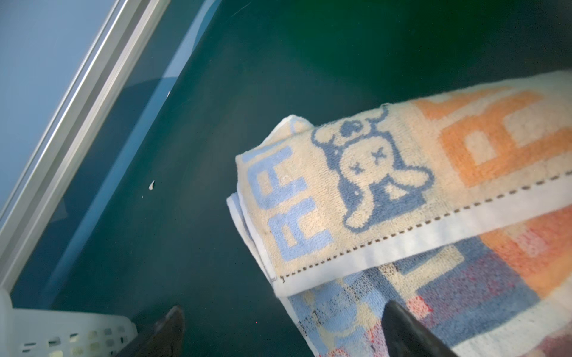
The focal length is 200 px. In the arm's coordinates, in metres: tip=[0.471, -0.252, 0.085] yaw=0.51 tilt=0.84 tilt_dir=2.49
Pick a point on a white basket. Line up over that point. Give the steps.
White basket: pixel (66, 332)
Going straight down, the gripper lands at: (313, 291)
Error right in the image ~ -0.191 m
Error up in the image ~ -0.031 m
Image right, in the arm's axes = (cos(yaw), sin(yaw)) = (cos(0.51), sin(0.51)) = (0.873, 0.488)
Image up, in the arm's axes = (-sin(yaw), cos(yaw)) = (-0.488, 0.873)
Move = error right * image right + error up * image up = -0.191 * (0.873, 0.488) + (-0.031) * (-0.488, 0.873) = (-0.152, -0.120) m
Target = tip + move = (0.471, -0.252) + (-0.152, -0.120) = (0.319, -0.372) m
Length of the move = sqrt((-0.152)**2 + (-0.120)**2) = 0.194 m
Lined up already (within 0.02 m)? 0.194 >= 0.02, so no
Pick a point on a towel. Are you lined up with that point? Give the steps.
Towel: pixel (372, 202)
Going straight down, the gripper lands at: (313, 291)
Error right in the image ~ 0.047 m
Error up in the image ~ 0.054 m
Image right, in the arm's axes = (cos(yaw), sin(yaw)) = (cos(0.51), sin(0.51)) = (0.873, 0.488)
Image up, in the arm's axes = (-sin(yaw), cos(yaw)) = (-0.488, 0.873)
Move = error right * image right + error up * image up = 0.047 * (0.873, 0.488) + 0.054 * (-0.488, 0.873) = (0.015, 0.070) m
Target = tip + move = (0.471, -0.252) + (0.015, 0.070) = (0.486, -0.182) m
Length of the move = sqrt(0.015**2 + 0.070**2) = 0.072 m
Lined up (within 0.02 m)? 0.072 >= 0.02, so no
